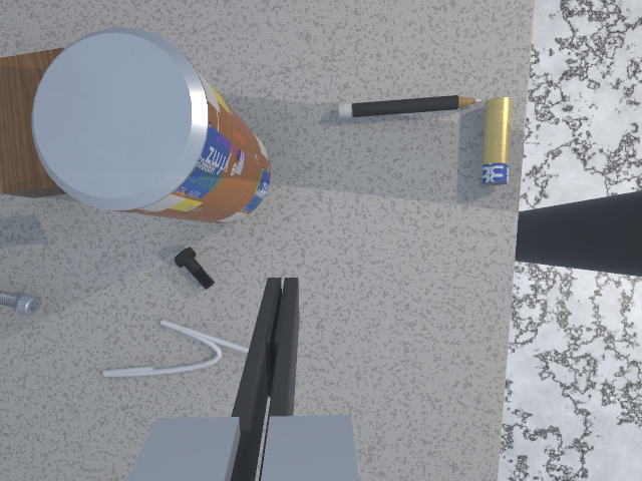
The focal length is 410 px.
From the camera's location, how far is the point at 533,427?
2.734ft

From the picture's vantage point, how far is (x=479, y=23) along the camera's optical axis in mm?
252

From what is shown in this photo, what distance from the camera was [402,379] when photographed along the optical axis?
25.5 centimetres

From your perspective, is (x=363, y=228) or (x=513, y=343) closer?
(x=363, y=228)

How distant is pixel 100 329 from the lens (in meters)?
0.270

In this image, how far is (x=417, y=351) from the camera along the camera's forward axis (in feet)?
0.835

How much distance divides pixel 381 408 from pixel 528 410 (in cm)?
73.7

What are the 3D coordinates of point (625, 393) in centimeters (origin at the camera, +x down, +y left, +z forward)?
(30.9, -61.5, 82.0)

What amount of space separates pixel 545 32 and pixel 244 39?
2.687 ft

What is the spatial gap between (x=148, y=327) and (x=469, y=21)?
283 mm

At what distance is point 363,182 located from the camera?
0.257m

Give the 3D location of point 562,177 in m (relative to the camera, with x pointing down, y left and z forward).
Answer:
(-0.128, -0.493, 0.830)

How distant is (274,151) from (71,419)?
22.3 cm

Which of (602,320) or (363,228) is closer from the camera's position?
(363,228)

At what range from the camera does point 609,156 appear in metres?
0.823

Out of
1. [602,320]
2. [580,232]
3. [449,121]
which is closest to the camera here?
[449,121]

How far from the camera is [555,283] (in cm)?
83.0
